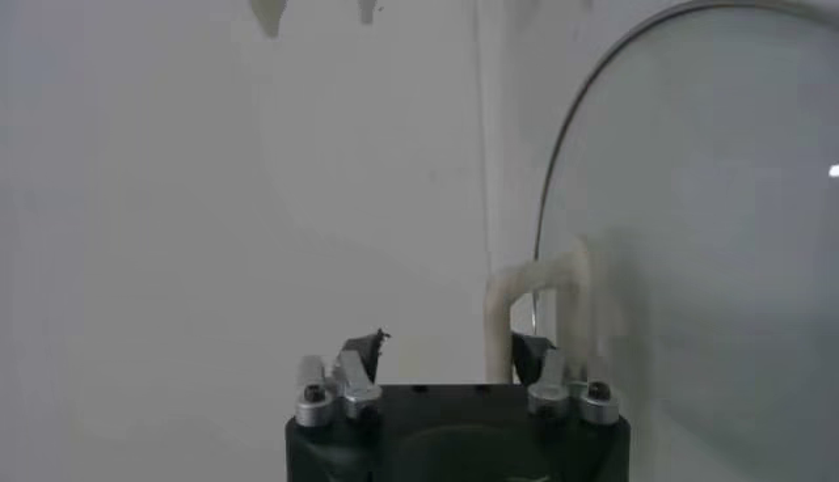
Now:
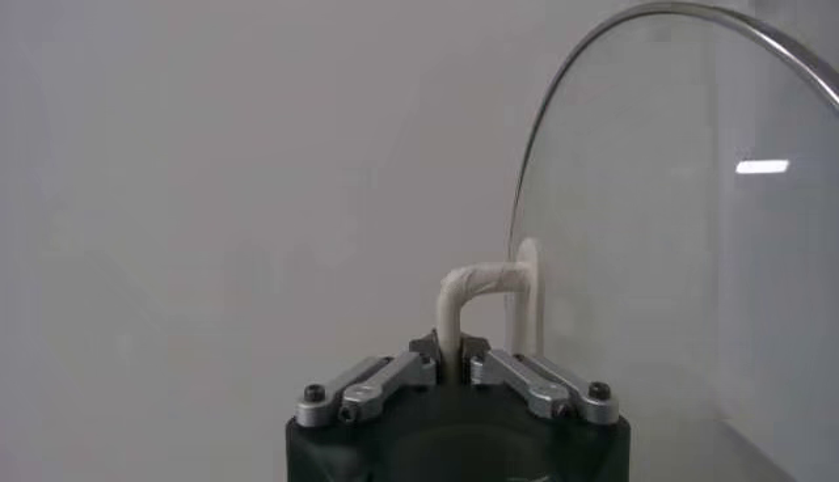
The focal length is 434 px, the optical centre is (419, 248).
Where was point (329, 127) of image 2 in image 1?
[92, 133]
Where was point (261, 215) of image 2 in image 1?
[4, 224]
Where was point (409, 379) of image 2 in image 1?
moved
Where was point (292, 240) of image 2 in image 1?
[40, 252]
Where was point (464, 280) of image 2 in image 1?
moved
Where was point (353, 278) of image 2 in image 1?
[109, 294]
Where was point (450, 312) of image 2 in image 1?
moved
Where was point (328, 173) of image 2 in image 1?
[87, 181]
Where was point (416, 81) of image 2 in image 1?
[188, 92]
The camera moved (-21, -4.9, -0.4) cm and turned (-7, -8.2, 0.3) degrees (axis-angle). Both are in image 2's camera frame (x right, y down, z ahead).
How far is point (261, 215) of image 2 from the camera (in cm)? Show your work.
Same point in image 1: (4, 224)
Lens distortion: small
Without the rotation = (4, 224) rotated by (7, 8.2, -0.3) degrees = (105, 178)
Shift in x = 105 - 261 = -156 px
Pixels from centre = 105 - 419 = -314 px
Depth = (focal length · move right - pixels from centre · move ahead) / shift = (434 · (-21) - (-314) · (-0.4)) / (-156) = (-9114 - 125.6) / (-156) = -9239.6 / (-156) = 59.2 cm
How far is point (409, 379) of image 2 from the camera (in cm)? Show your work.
Same point in image 1: it moved, so can't triangulate
Depth by eye ≈ 18.5 cm
